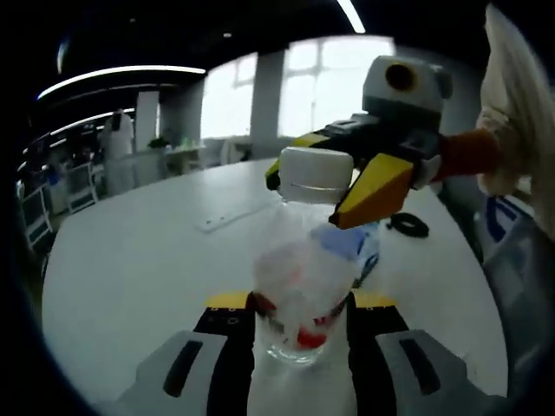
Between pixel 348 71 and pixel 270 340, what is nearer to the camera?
pixel 270 340

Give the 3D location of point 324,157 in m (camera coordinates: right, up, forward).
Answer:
(0.011, 0.022, 0.067)

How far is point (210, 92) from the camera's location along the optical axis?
3.210 m

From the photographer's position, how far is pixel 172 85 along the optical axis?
321.0cm

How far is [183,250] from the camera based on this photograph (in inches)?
10.77

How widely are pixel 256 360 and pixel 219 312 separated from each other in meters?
0.103

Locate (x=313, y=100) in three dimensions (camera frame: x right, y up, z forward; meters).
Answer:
(0.262, 1.689, 2.343)

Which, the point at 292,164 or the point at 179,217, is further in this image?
the point at 179,217

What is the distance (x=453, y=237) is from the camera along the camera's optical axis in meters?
0.377

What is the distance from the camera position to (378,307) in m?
0.082

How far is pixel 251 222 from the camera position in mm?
391

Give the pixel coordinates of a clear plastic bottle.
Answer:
(302, 286)

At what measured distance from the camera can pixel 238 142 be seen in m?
2.816

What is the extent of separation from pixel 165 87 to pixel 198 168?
148.49 inches

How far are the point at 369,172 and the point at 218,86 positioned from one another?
4.412 m

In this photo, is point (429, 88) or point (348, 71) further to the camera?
point (348, 71)

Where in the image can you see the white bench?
(130, 269)

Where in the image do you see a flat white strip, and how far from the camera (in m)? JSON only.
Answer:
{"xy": [227, 218], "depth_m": 0.399}

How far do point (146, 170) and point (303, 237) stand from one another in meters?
1.227

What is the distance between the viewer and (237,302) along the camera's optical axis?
0.291 feet
